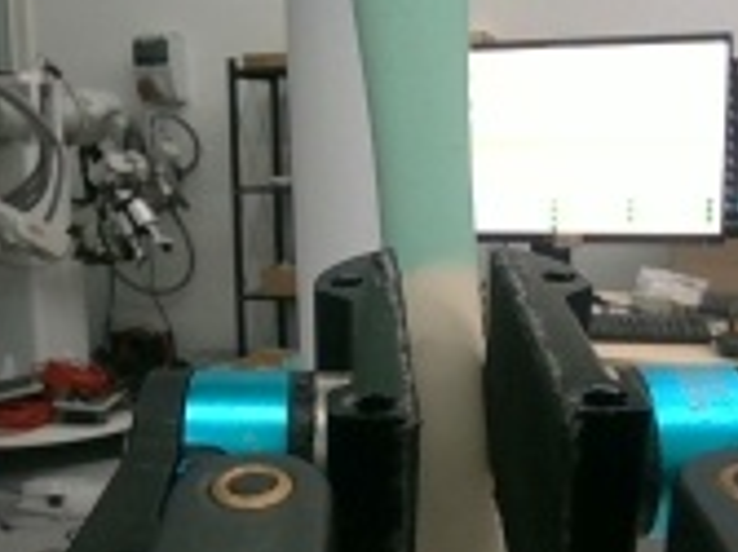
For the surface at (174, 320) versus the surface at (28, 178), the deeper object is the surface at (174, 320).
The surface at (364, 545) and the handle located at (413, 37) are 0.07 meters apart.
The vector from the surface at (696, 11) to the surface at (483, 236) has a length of 1.27 meters.
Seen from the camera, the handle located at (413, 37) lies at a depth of 0.12 meters.
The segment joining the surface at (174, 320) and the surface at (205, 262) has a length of 0.25 meters.
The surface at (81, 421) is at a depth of 2.75 meters.
